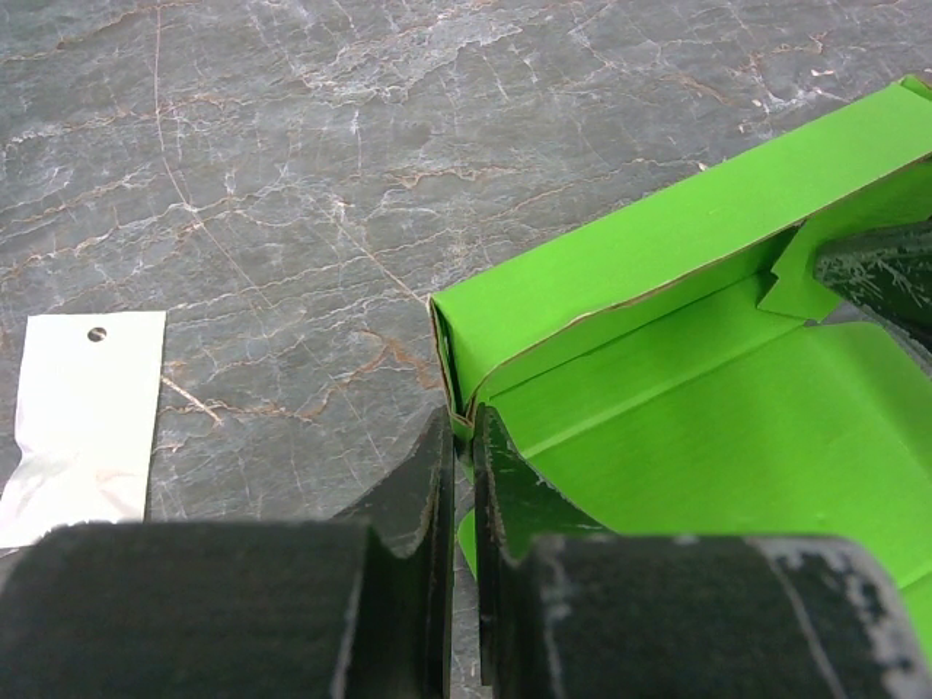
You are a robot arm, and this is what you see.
Q1. Seen from the wrist camera, should the robot steer its gripper left or right to approach the white paper slip?
A1. Left

Q2. Taking leftward in the camera view as positive, is the sideways position of the white paper slip minus that of the gripper positive or negative?
A2. Positive

